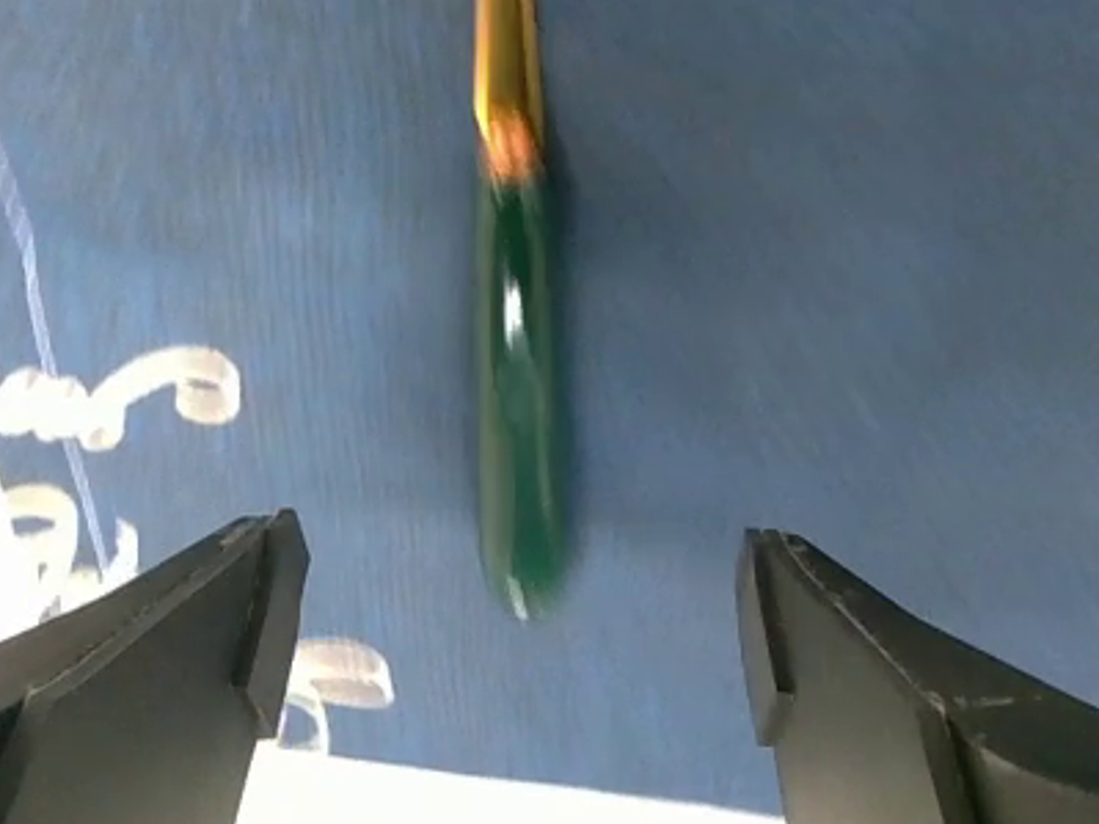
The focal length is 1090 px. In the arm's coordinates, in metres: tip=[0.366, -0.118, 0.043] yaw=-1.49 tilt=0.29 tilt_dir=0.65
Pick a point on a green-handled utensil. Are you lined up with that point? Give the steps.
Green-handled utensil: at (521, 508)
Spot straight below the gripper: (546, 435)
Gap right in the picture: about -0.004 m
Gap up in the picture: about -0.017 m
Picture right, in the arm's axes = (cos(yaw), sin(yaw)) = (cos(-1.49), sin(-1.49)) = (0.081, -0.997)
Picture up, in the arm's axes = (-sin(yaw), cos(yaw)) = (0.997, 0.081)
Move = gap right * picture right + gap up * picture up = -0.004 * (0.081, -0.997) + (-0.017) * (0.997, 0.081) = (-0.017, 0.003) m
New position = tip + move = (0.366, -0.118) + (-0.017, 0.003) = (0.349, -0.115) m
Length of the move = sqrt((-0.017)^2 + 0.003^2) = 0.017 m
Lined up (within 0.02 m)? 0.017 < 0.02, so yes
